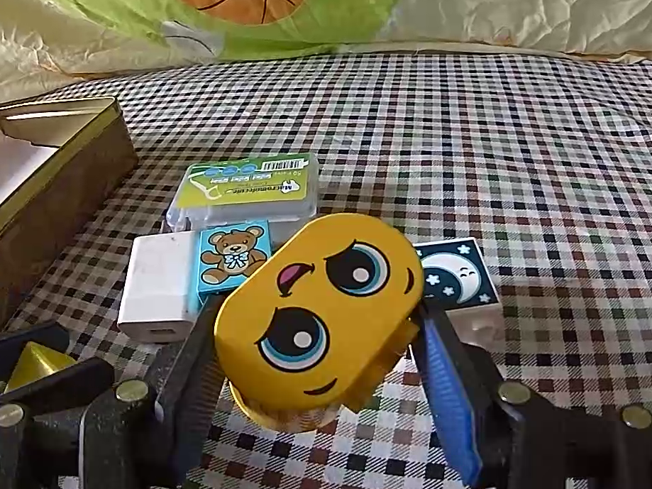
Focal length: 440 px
In terms of distance to the camera, which is greater: the green label or the yellow face block?
the green label
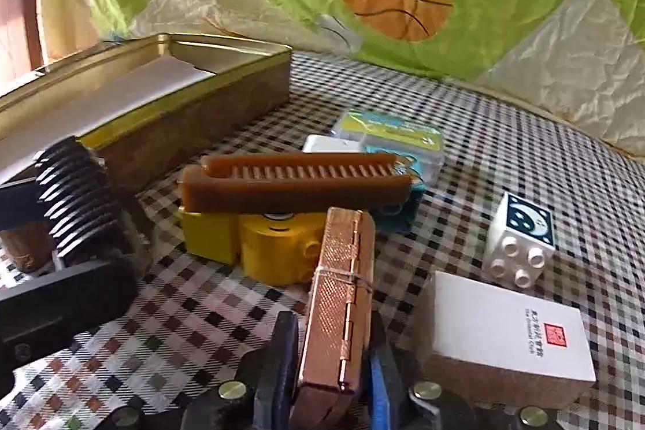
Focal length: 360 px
In terms of distance to the camera, which is greater: the copper-brown hinged case located at [342, 287] or the white toy brick located at [518, 245]?
the white toy brick
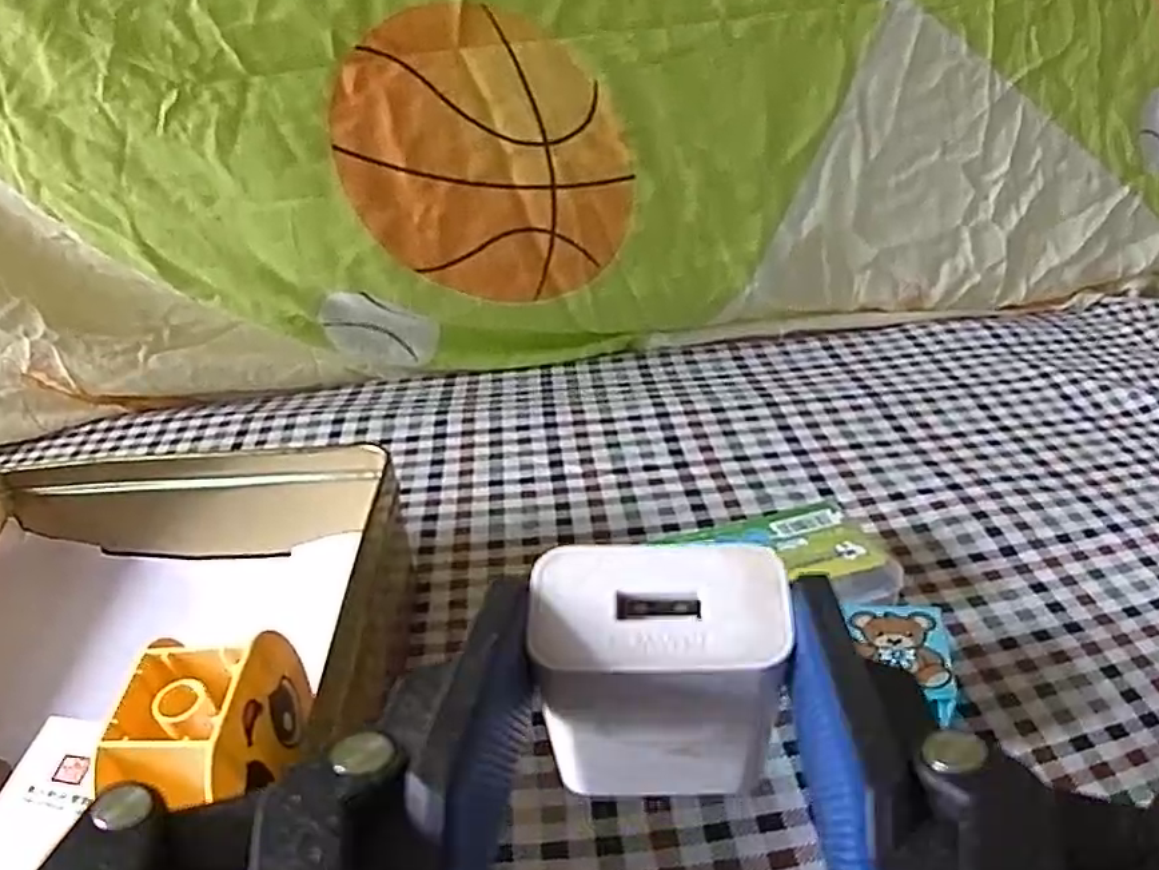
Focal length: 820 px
In terms of distance to the camera, which is greater: the yellow toy block or the white charger?
the yellow toy block
